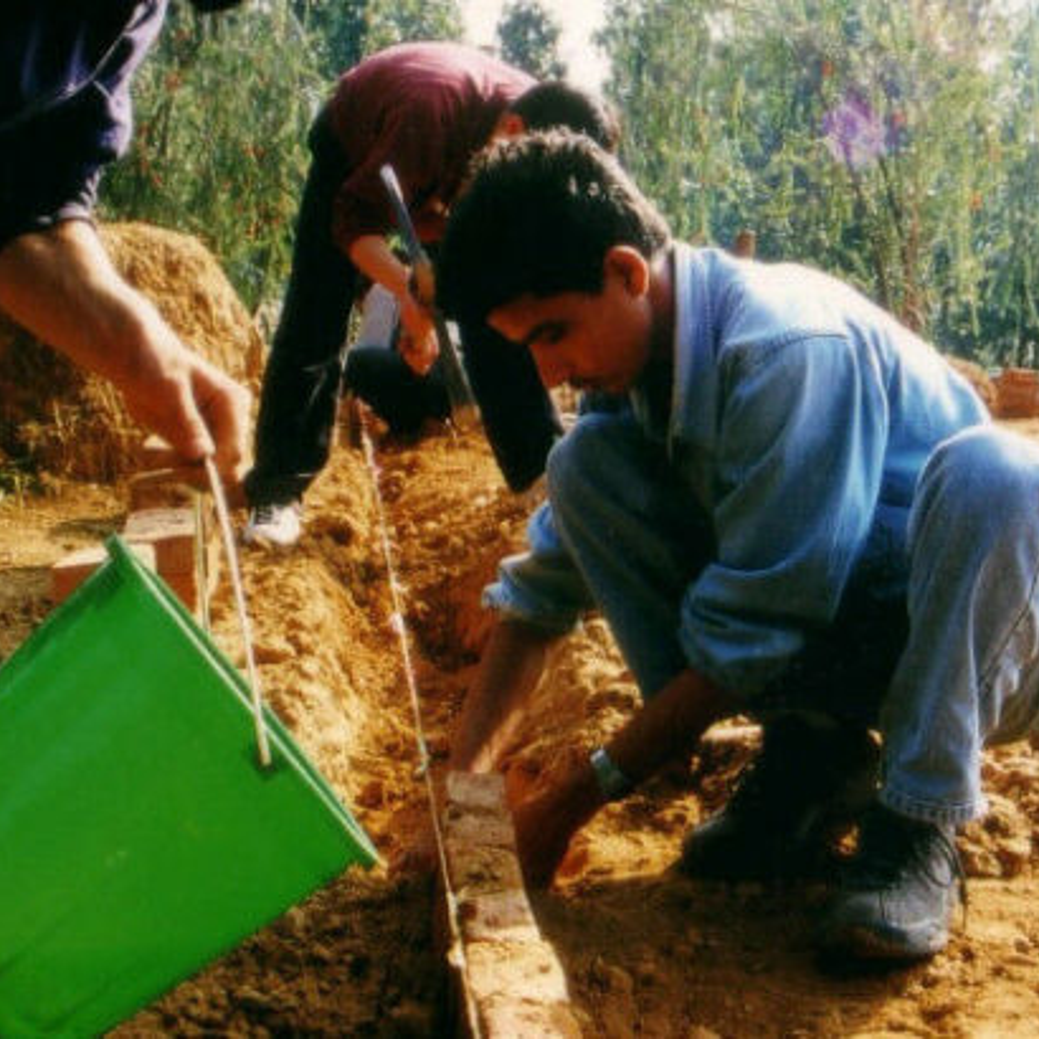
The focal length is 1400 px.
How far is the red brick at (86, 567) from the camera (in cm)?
289.1
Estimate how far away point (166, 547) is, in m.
3.152
